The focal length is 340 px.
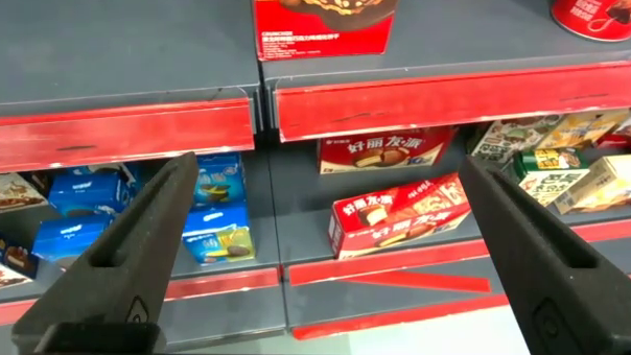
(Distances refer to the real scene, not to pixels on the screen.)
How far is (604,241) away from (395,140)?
45.4 cm

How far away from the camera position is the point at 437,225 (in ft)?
1.871

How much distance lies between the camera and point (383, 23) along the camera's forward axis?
0.249 m

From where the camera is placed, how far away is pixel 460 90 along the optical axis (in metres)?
0.270

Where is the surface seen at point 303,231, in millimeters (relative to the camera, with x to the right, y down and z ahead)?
(-22, 94, 597)

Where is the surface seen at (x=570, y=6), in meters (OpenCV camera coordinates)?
(0.206, -0.138, 0.276)

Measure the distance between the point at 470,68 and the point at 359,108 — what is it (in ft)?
0.303

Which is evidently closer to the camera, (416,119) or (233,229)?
(416,119)

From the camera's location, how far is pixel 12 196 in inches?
21.61

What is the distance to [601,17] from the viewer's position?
0.264 meters

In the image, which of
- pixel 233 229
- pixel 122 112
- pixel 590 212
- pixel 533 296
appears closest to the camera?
pixel 533 296

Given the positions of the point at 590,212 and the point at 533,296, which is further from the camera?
the point at 590,212

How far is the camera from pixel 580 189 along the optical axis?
2.000 ft

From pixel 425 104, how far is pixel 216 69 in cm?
16.7

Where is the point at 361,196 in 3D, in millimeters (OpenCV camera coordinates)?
(71, 29, 526)

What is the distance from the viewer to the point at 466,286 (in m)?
0.826

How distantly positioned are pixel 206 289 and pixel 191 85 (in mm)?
406

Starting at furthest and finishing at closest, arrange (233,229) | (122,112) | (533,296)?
(233,229)
(122,112)
(533,296)

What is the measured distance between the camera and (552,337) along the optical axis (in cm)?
7.6

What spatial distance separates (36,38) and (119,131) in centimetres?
11.9

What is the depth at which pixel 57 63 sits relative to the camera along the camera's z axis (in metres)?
0.258

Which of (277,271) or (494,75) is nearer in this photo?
(494,75)

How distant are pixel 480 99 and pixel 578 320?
0.240 m
